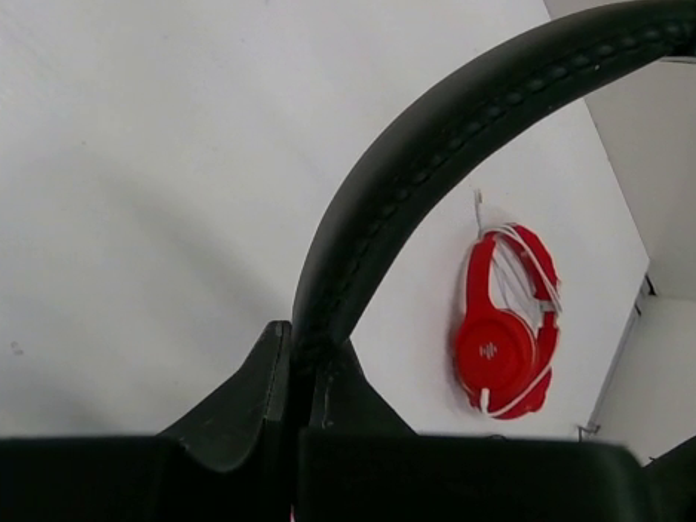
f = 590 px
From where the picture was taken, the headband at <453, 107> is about 10 centimetres away.
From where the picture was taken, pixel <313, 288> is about 11 centimetres away.
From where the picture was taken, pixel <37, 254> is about 33 centimetres away.
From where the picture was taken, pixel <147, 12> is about 37 centimetres away.
